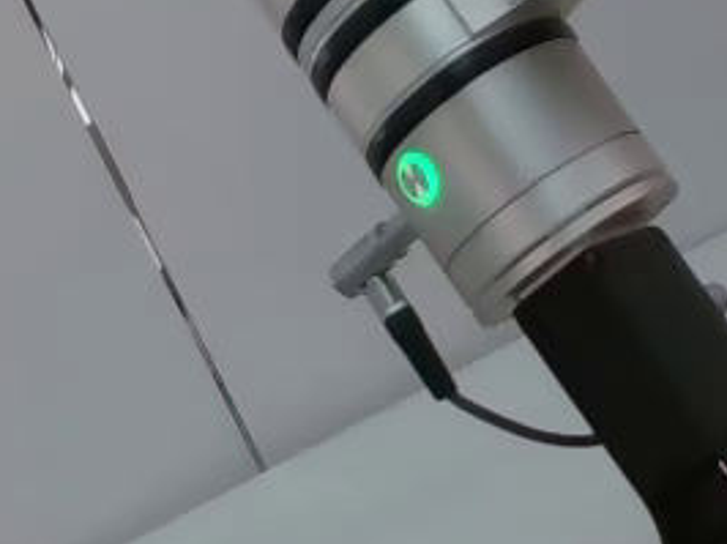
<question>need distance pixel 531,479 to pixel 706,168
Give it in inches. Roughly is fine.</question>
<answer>13</answer>
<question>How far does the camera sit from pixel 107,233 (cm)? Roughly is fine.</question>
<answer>93</answer>
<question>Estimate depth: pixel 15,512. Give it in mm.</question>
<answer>933</answer>
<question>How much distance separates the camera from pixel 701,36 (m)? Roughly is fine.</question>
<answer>1.00</answer>
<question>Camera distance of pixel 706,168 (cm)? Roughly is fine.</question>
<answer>101</answer>
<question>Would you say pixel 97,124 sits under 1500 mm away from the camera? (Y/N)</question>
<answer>Y.</answer>
